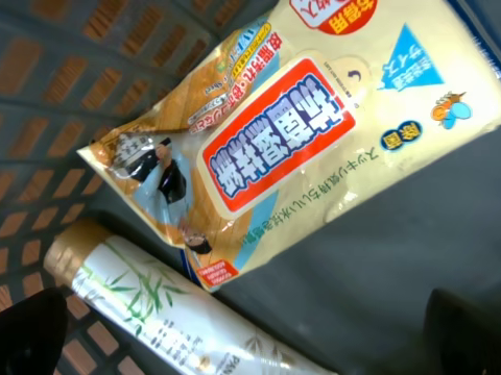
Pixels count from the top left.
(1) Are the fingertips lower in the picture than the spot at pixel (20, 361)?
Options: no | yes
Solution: no
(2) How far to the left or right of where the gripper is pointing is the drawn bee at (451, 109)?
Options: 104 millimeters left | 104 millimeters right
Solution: 104 millimeters right
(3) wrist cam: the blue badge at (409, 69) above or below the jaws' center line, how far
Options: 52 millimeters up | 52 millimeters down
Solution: 52 millimeters up
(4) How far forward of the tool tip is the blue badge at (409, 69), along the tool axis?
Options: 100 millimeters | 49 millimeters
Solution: 100 millimeters
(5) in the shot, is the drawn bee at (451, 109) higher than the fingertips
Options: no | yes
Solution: yes
